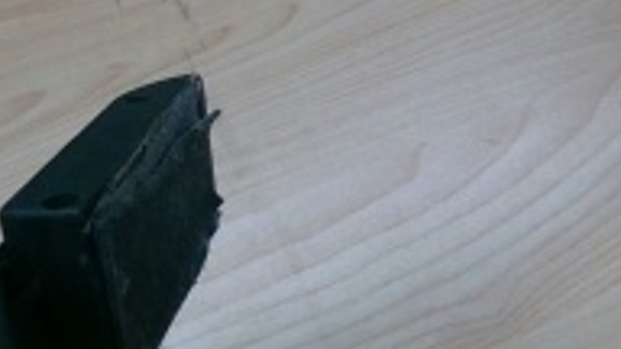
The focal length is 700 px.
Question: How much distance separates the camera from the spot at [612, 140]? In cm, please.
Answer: 27

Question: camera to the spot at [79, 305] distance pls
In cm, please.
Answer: 8

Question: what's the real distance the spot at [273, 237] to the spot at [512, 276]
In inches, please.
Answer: 3

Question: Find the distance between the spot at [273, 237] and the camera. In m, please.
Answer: 0.26

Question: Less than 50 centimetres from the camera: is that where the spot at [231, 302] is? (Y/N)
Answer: Y

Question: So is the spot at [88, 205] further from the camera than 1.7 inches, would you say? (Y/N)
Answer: Y

